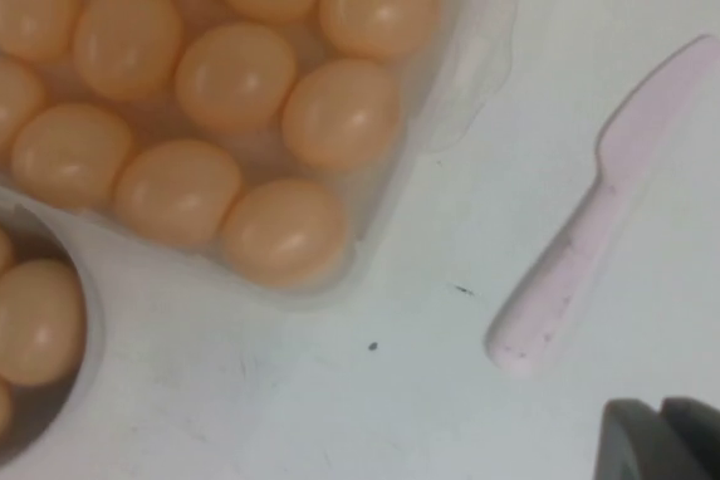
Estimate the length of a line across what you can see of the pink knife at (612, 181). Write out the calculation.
Actual size ~ 16.7 cm
Opposite edges: (507, 368), (691, 42)
Size in the image = sqrt((691 - 507)**2 + (368 - 42)**2) = 374 px
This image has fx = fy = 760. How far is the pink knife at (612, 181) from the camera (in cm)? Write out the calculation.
Depth = focal length * actual size / size in the image = 760 * 16.7 / 374 = 33.9 cm
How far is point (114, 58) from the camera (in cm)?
31.4
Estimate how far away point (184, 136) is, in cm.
32.6
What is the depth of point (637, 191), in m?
0.34
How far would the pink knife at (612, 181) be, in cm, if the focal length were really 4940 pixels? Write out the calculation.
Depth = focal length * actual size / size in the image = 4940 * 16.7 / 374 = 220.6 cm
